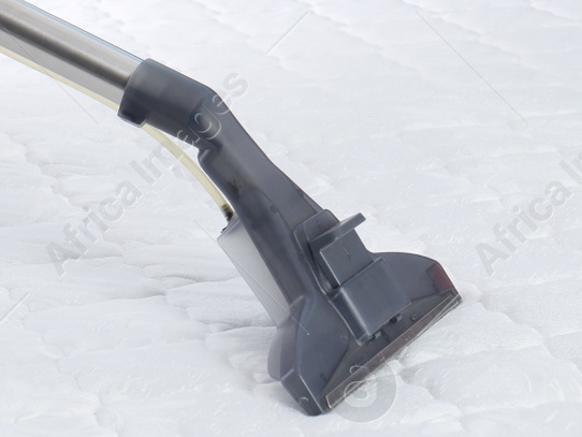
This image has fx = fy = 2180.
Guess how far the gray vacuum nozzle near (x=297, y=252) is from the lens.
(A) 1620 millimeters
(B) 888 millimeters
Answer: (A) 1620 millimeters
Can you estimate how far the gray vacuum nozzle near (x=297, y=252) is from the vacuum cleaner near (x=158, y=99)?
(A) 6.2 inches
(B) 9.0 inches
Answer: (A) 6.2 inches
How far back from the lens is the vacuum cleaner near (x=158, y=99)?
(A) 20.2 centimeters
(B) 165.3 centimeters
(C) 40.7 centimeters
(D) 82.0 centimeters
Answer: (B) 165.3 centimeters
